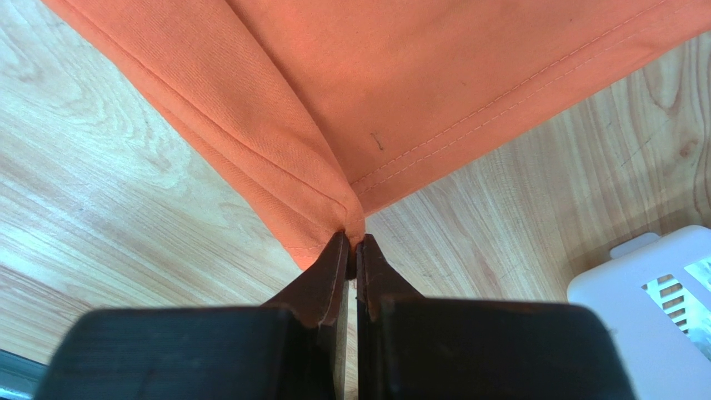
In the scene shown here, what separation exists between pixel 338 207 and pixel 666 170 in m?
0.167

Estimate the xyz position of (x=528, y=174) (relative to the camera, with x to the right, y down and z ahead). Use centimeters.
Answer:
(8.5, -1.2, 17.0)

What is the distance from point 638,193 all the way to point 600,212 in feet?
0.065

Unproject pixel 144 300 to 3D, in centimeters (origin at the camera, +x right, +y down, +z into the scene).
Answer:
(-11.4, 5.6, 19.6)

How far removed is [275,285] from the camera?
20.0 cm

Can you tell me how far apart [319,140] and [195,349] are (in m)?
0.117

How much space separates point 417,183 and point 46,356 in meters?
0.248

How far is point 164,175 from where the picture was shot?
15.1cm

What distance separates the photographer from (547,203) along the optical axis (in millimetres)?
183

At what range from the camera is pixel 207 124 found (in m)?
0.133

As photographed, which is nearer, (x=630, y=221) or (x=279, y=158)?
(x=279, y=158)

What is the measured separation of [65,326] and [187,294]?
0.250 feet

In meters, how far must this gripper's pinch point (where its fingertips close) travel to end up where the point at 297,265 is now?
0.054

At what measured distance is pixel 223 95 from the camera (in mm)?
129

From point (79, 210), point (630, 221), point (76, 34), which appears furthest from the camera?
point (630, 221)

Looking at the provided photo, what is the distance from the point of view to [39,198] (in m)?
0.151

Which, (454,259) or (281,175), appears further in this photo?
(454,259)

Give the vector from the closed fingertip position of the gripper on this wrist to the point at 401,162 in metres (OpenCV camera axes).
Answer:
(0.023, -0.033, 0.009)

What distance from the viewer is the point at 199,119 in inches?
5.18

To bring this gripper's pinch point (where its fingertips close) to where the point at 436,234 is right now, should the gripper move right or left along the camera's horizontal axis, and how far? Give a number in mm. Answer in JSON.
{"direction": "right", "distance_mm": 46}

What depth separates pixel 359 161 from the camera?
6.16 inches

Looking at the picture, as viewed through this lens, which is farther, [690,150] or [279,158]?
[690,150]

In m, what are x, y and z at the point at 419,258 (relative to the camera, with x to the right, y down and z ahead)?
(0.038, 0.033, 0.199)

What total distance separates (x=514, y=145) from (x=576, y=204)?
5.9 centimetres

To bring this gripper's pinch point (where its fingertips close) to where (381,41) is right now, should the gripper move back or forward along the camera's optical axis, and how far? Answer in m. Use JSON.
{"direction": "back", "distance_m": 0.023}

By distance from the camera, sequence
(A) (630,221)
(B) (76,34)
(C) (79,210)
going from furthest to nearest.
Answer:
(A) (630,221) → (C) (79,210) → (B) (76,34)

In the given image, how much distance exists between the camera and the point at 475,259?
20.4 centimetres
